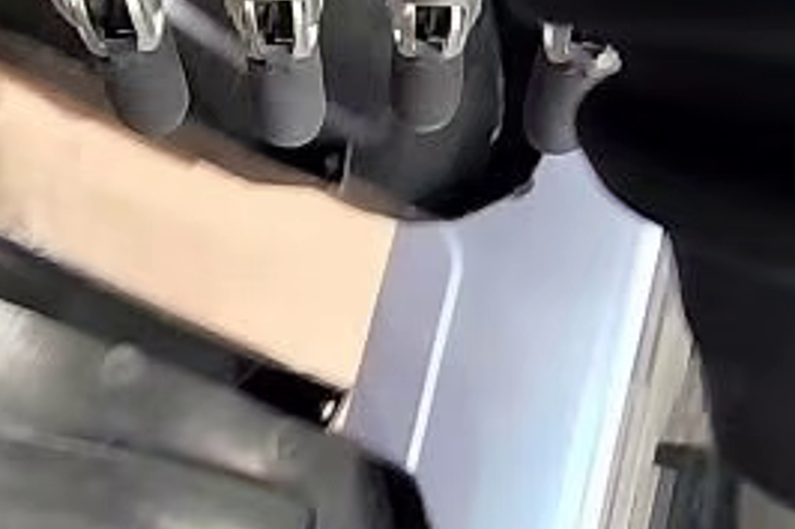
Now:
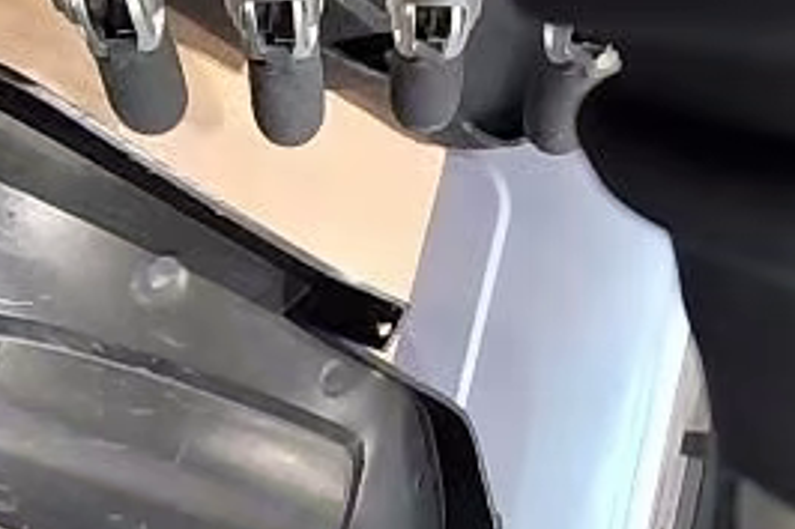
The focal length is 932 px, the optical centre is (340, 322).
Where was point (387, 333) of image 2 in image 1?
[331, 411]
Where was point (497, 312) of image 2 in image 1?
[447, 364]
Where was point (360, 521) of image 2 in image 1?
out of view
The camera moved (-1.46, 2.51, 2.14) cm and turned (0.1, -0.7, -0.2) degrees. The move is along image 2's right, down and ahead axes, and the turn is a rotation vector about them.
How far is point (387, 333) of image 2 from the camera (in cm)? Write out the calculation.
Same point in image 1: (331, 411)
Lens distortion: small
With the camera's turn undone = (331, 411) rotated by (-0.1, 0.7, 0.2) degrees = (342, 413)
Shift in y = 413 - 333 = 80 px
Pixels from centre = 413 - 322 = 91 px
Depth = (focal length * move down - pixels from centre * move ahead) / shift = (932 * 2.51 - 91 * 2.14) / 80 = (2339.32 - 194.74) / 80 = 2144.58 / 80 = 26.8 cm
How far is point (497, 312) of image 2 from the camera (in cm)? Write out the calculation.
Same point in image 1: (447, 364)
Lens distortion: small
With the camera's turn undone = (447, 364) rotated by (-0.1, 0.7, 0.2) degrees = (458, 366)
Shift in y = 366 - 312 = 54 px
Pixels from centre = 366 - 322 = 44 px
Depth = (focal length * move down - pixels from centre * move ahead) / shift = (932 * 2.51 - 44 * 2.14) / 54 = (2339.32 - 94.16) / 54 = 2245.16 / 54 = 41.6 cm
